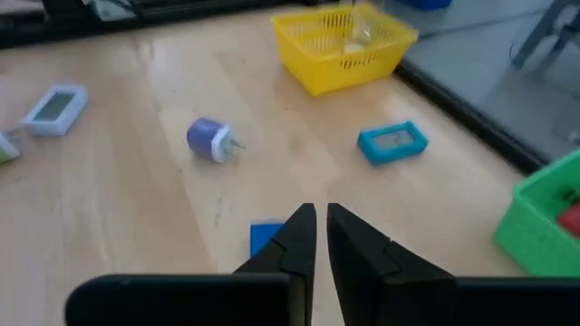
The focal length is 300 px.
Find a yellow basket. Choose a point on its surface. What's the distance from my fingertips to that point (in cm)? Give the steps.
Where the fingertips would meet: at (320, 214), depth ≈ 10.9 cm
Yellow basket: at (329, 68), depth ≈ 32.6 cm
Forward = object depth − fingertip depth = 32.6 − 10.9 = 21.7 cm
Right of the fingertips ≈ 3.1 cm
Down from the fingertips ≈ -12.5 cm
Straight-line distance = √(forward² + right² + down²) = √(21.7² + 3.1² + (-12.5)²) = 25.2 cm
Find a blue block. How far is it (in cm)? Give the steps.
Location: (395, 141)
Edges: (361, 149), (424, 136)
Span in the image = √((424 − 361)² + (149 − 136)²) = 64 px
True span ≈ 6.5 cm
Distance = focal length × true span ÷ span in the image = 300 × 6.5 ÷ 64 = 30.5 cm
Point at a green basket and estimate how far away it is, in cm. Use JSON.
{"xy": [535, 240], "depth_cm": 20.0}
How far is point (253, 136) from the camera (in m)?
0.305
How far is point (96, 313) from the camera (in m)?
0.036
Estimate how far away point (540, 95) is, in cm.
182.2
